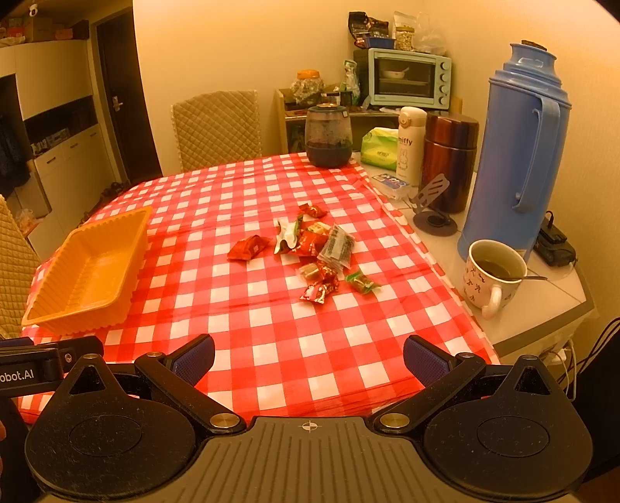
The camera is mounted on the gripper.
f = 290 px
Of the two, the empty ribbed orange plastic tray located at (89, 279) and the red-and-white checked tablecloth located at (271, 356), which one is farther back? empty ribbed orange plastic tray
What's the distance to point (238, 219) from the camera position? [centimetres] 55.1
What distance is point (251, 180) from the camera at? [centimetres] 69.4
How far back from the lens is point (161, 430)? [centimetres] 4.9
Am I right that point (200, 199) is closer to the camera than point (112, 197), or not? Yep.
Which sits further from the lens, point (543, 178) or point (456, 302)? point (456, 302)
